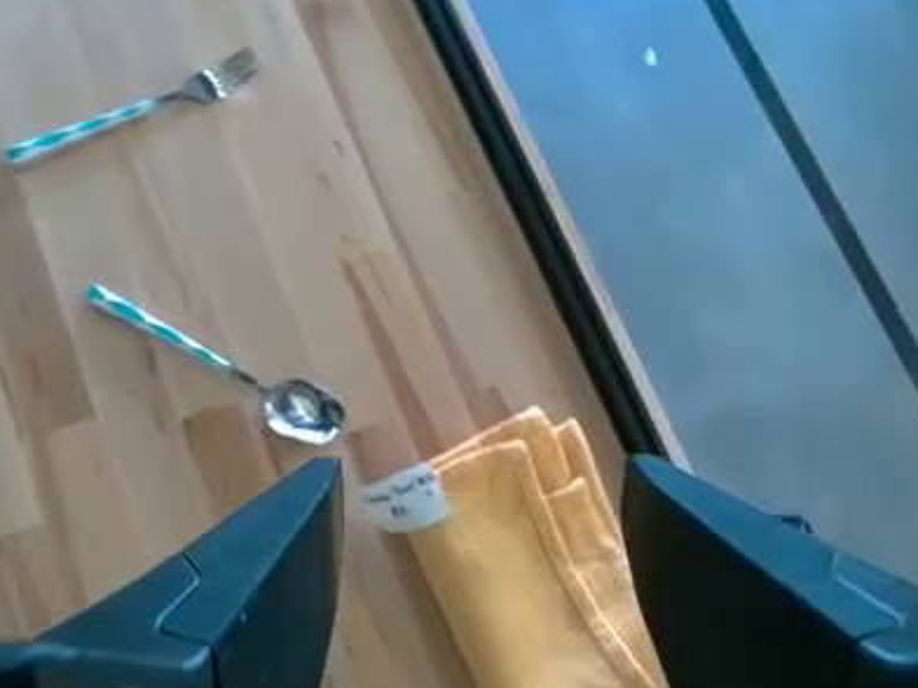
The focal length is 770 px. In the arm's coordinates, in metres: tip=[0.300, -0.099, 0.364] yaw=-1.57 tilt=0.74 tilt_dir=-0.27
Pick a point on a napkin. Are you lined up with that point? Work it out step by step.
Napkin: at (537, 553)
Spot straight below the gripper: (289, 596)
Gap right in the image ≈ 0.149 m
Gap up in the image ≈ 0.026 m
Image right, in the arm's axes = (cos(yaw), sin(yaw)) = (cos(-1.57), sin(-1.57)) = (0.001, -1.000)
Image up, in the arm's axes = (-sin(yaw), cos(yaw)) = (1.000, 0.001)
Move = gap right · image right + gap up · image up = 0.149 · (0.001, -1.000) + 0.026 · (1.000, 0.001) = (0.026, -0.149) m
Goal = tip + move = (0.300, -0.099) + (0.026, -0.149) = (0.326, -0.248) m
Distance to move = √(0.026² + (-0.149)²) = 0.151 m
Lined up (within 0.02 m)? 0.151 ≥ 0.02, so no
